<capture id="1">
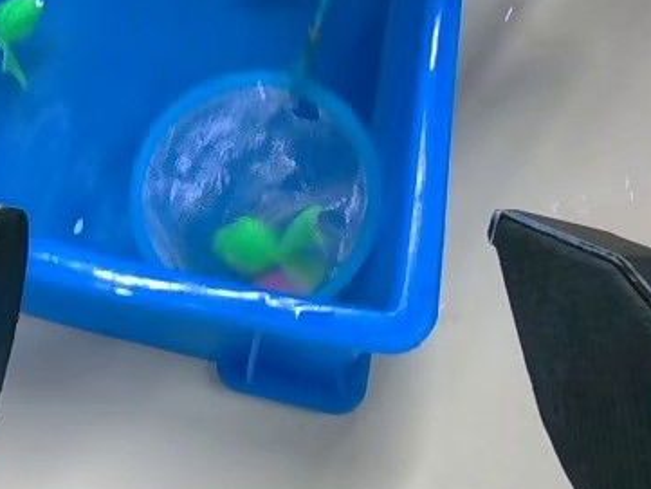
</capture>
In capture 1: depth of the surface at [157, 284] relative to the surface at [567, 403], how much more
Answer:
Approximately 7 centimetres.
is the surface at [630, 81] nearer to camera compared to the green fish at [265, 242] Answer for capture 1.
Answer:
No.
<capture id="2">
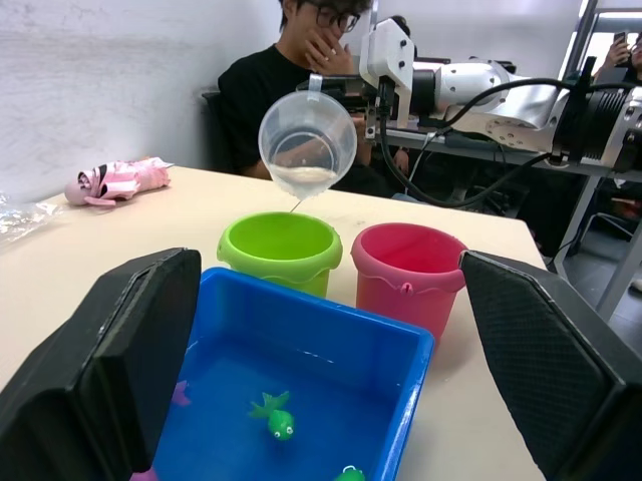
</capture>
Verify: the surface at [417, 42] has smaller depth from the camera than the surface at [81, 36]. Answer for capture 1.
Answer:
Yes.
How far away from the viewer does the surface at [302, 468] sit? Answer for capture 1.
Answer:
Approximately 22 centimetres.
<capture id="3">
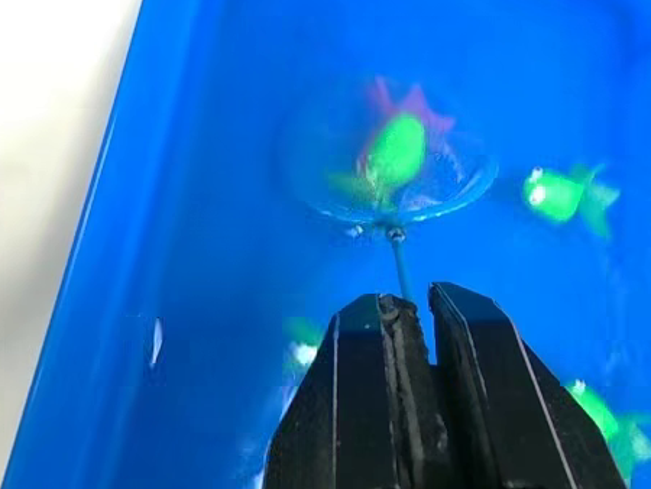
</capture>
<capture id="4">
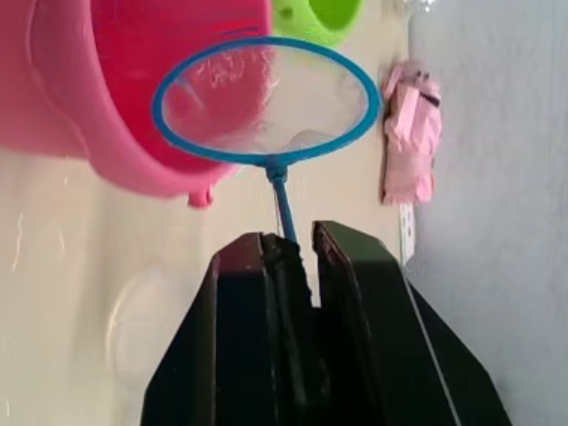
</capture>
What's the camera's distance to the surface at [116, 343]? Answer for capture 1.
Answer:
Approximately 23 centimetres.
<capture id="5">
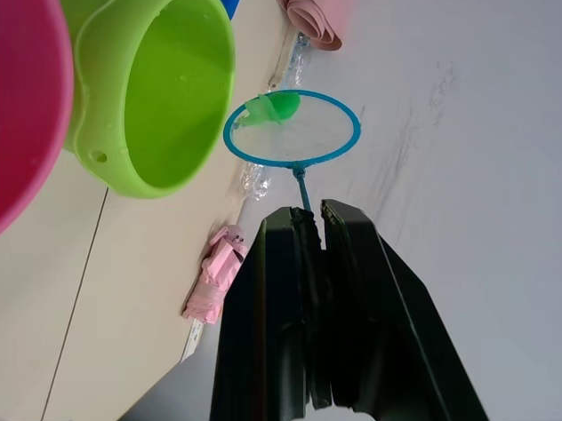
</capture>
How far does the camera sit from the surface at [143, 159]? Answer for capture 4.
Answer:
Approximately 19 centimetres.
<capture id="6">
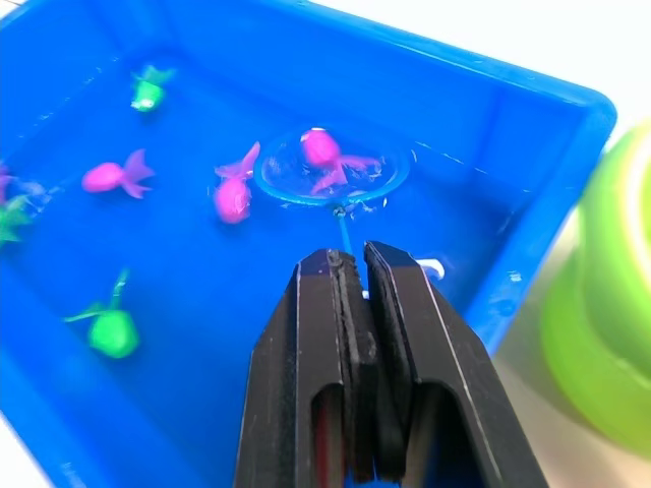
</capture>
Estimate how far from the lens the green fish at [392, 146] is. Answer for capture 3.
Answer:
Approximately 18 centimetres.
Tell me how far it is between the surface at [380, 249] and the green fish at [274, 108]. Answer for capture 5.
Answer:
Approximately 16 centimetres.
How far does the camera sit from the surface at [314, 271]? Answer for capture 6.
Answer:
Approximately 8 centimetres.
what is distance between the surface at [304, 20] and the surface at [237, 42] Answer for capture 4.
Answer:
Approximately 9 centimetres.
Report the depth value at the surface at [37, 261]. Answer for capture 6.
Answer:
Approximately 21 centimetres.
